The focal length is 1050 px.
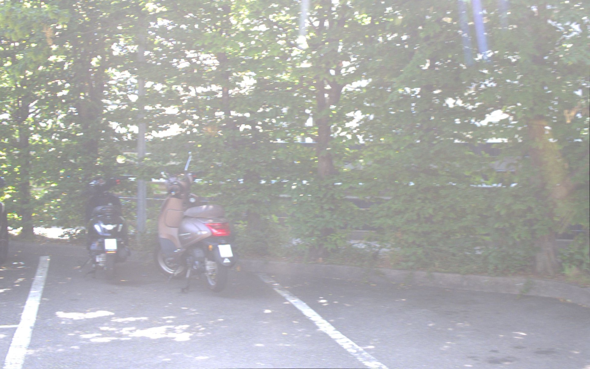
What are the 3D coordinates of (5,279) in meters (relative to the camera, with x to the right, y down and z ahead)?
(-3.20, 1.08, 11.69)

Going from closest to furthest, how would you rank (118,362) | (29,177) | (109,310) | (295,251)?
(118,362), (109,310), (295,251), (29,177)

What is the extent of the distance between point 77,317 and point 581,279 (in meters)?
4.67

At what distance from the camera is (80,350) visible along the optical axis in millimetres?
7880

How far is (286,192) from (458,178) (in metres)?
2.03

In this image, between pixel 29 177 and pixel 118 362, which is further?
pixel 29 177

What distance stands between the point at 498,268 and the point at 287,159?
272cm

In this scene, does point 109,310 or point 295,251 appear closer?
point 109,310

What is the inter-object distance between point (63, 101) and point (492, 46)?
592cm

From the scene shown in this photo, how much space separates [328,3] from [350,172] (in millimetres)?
3236

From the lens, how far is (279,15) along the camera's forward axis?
441 inches

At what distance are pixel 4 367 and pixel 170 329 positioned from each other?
1.70 meters

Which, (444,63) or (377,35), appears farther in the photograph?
(444,63)

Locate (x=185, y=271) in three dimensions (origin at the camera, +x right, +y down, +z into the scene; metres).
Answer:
(-1.16, 0.98, 11.39)

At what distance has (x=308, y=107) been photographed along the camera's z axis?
1177 cm

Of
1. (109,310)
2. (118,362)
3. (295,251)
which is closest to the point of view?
(118,362)

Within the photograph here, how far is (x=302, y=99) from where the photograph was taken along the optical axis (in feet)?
37.2

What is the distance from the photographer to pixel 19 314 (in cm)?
944

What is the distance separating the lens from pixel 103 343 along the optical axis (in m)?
8.10

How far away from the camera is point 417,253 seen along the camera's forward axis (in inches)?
426

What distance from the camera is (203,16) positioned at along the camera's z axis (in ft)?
38.5

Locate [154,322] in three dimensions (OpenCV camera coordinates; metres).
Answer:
(-1.18, 1.20, 9.00)

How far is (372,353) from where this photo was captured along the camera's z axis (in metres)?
7.72
